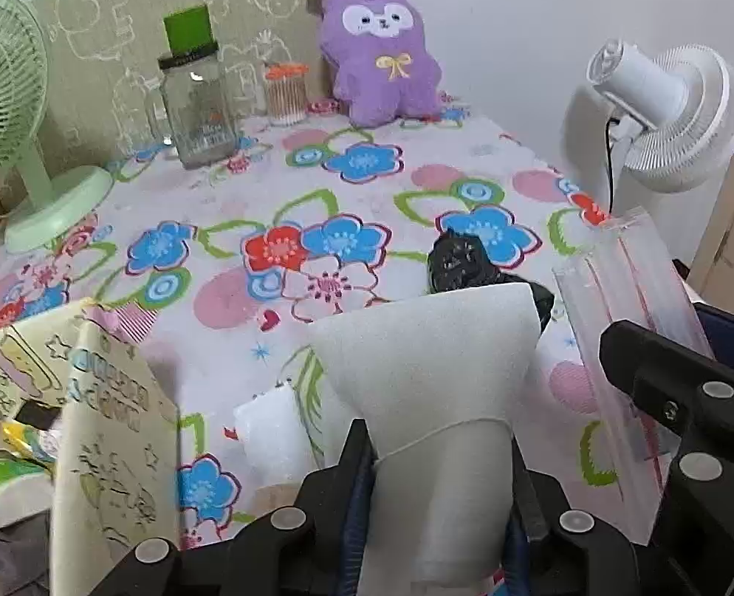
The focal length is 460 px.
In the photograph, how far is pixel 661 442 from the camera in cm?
10.4

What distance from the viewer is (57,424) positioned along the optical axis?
0.180m

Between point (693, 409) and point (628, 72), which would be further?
point (628, 72)

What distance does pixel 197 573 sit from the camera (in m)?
0.067

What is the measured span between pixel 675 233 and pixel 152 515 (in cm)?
134.7

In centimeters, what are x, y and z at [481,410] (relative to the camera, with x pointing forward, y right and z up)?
(9.4, 2.4, -2.4)

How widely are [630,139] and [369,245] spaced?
56.5 centimetres

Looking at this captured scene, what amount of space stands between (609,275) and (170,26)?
0.484 metres

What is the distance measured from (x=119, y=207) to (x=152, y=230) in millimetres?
101

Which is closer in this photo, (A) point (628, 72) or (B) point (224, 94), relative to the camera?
(B) point (224, 94)

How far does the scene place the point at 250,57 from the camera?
0.551m

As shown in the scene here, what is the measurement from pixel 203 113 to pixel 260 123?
13.2 cm

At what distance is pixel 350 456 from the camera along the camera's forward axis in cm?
9.6

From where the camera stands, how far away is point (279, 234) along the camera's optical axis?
1.214 ft

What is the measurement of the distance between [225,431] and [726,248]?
4.406ft

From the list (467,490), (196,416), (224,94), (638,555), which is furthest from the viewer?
(224,94)

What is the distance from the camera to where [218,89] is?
455 mm

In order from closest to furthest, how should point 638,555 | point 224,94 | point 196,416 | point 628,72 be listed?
point 638,555 < point 196,416 < point 224,94 < point 628,72

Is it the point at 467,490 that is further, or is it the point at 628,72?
the point at 628,72

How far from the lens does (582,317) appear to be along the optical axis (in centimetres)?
13.2

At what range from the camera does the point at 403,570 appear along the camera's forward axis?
0.081 metres

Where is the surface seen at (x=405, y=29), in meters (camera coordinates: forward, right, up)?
(0.490, 0.037, 0.332)

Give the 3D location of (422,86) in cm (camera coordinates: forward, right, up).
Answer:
(50.5, 6.0, 25.7)
